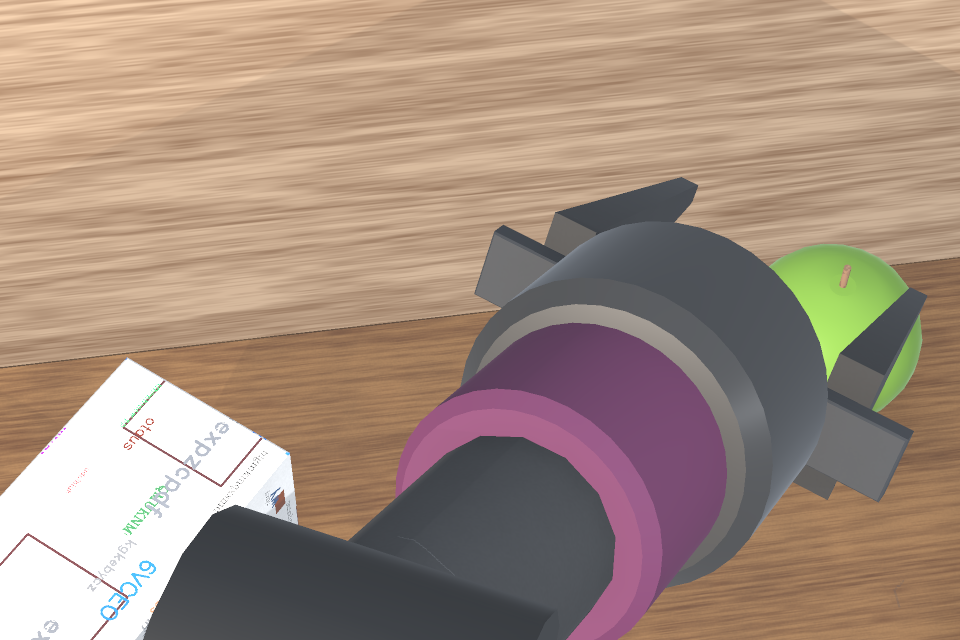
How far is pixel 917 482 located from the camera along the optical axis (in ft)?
2.337

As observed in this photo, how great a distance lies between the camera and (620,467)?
0.389m

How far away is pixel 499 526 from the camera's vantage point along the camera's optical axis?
36.7 centimetres

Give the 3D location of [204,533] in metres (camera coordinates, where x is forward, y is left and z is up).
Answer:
(0.338, 0.046, -0.036)

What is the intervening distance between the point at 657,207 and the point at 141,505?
193 millimetres

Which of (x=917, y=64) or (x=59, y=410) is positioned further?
(x=917, y=64)

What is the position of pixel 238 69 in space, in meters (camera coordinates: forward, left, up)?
(0.865, 0.104, 0.108)

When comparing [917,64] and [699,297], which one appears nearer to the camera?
[699,297]

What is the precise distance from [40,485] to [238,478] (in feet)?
0.199

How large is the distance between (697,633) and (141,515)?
19.4 cm

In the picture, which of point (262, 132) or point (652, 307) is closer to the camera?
point (652, 307)

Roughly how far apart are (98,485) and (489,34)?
13.01 inches

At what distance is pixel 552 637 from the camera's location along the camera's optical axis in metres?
0.350

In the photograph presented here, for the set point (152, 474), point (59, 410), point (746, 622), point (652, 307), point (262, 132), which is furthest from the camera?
point (262, 132)

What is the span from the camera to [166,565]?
60.2cm

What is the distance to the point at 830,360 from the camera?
2.238 feet

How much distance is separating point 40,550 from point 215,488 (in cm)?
5.5

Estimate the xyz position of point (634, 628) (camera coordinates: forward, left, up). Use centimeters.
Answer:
(67.8, -5.2, -10.4)

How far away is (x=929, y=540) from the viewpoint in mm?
699

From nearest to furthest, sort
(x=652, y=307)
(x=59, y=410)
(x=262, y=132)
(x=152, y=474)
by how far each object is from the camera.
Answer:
1. (x=652, y=307)
2. (x=152, y=474)
3. (x=59, y=410)
4. (x=262, y=132)

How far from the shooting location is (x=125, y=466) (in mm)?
621

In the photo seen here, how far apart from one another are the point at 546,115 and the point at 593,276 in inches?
19.57

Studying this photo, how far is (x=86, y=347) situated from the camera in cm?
101.5
